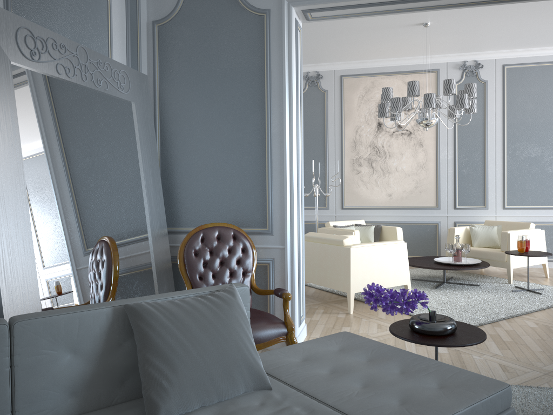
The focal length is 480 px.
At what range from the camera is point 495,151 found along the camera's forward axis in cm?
614

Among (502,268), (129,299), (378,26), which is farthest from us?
(502,268)

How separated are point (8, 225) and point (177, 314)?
0.85 m

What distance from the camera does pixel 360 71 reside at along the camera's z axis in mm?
6509

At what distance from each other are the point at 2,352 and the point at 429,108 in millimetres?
4158

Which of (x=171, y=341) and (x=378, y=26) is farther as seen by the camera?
(x=378, y=26)

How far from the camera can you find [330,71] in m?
6.60

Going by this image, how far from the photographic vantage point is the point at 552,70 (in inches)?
235

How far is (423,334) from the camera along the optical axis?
208cm

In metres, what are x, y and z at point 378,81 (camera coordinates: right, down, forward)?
(1.38, -1.58, 6.46)

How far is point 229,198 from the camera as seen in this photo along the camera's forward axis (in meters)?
3.15

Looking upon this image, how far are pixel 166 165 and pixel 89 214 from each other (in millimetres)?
929

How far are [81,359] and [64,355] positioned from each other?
5 centimetres

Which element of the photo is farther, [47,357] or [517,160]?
[517,160]

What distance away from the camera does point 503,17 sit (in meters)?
4.85

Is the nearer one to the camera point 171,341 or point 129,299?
point 171,341

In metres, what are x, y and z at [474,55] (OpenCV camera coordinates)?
(2.55, -1.84, 6.15)

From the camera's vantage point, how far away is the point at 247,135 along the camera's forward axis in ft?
10.2

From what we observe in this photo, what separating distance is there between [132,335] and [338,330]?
2214 mm

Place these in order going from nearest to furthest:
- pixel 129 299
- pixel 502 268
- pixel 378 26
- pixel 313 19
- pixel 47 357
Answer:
pixel 47 357 → pixel 129 299 → pixel 313 19 → pixel 378 26 → pixel 502 268

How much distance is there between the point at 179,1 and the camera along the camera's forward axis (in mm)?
3183

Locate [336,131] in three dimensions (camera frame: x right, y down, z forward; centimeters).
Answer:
(83, -94, 660)

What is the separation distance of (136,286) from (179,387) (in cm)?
142
